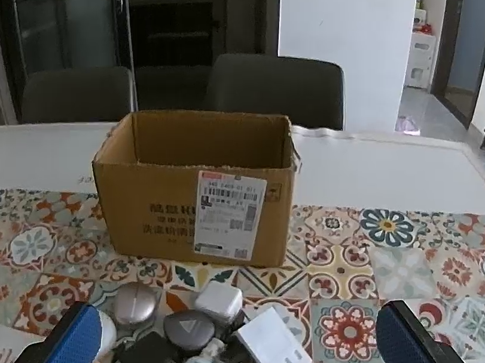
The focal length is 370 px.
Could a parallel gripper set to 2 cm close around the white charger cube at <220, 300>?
no
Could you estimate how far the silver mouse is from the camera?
40.4 cm
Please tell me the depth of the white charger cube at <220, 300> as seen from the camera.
41.5 cm
